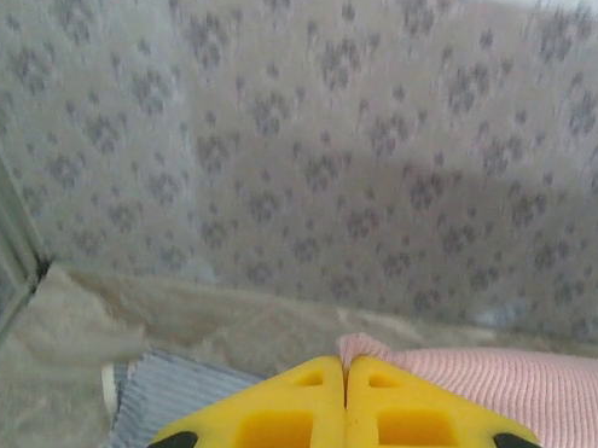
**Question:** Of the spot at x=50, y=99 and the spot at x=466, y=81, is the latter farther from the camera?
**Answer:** no

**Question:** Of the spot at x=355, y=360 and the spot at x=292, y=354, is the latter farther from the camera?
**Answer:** yes

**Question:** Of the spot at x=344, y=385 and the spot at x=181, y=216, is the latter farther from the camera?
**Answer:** yes

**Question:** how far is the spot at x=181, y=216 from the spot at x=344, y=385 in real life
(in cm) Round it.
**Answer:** 53

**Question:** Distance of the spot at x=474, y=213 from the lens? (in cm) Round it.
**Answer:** 52

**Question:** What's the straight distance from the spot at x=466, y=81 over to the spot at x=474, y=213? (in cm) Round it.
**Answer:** 17

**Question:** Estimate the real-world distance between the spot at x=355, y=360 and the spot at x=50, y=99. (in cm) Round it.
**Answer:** 50

